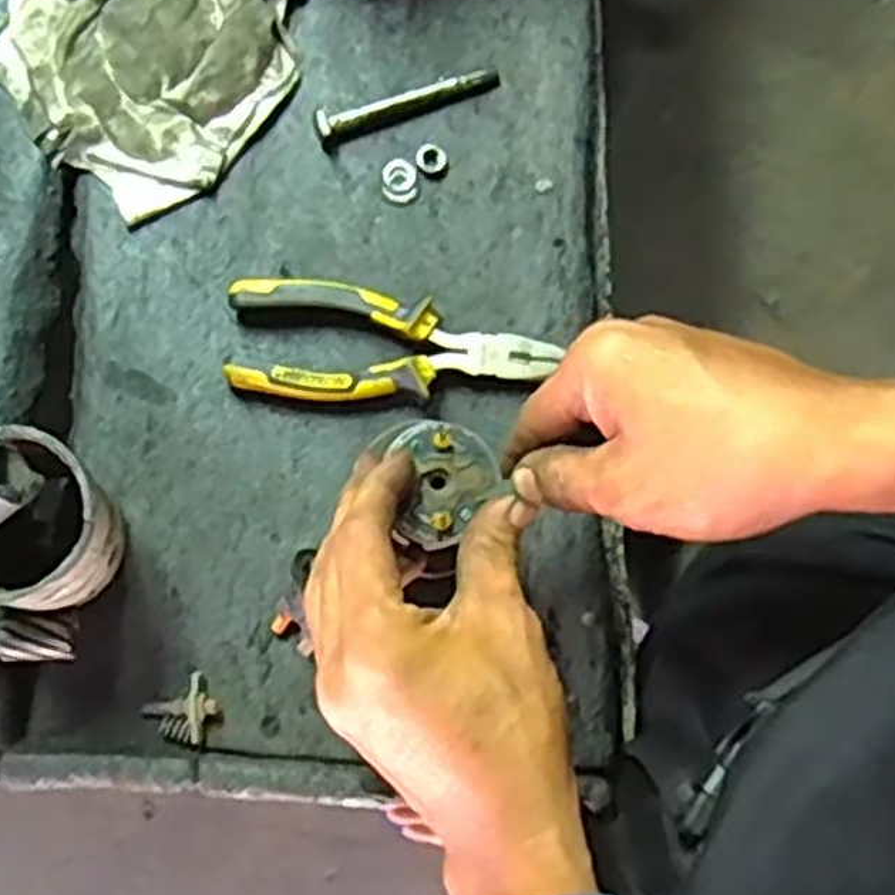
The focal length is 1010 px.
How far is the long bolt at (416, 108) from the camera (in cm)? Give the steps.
Endpoints: (317, 137), (496, 71)
Real span ≈ 10.1 cm
Span in pixels = √((496 − 317)² + (137 − 71)²) = 191 px
Distance from the camera = focal length × real span / span in pixels = 1010 × 10.1 / 191 = 53.4 cm
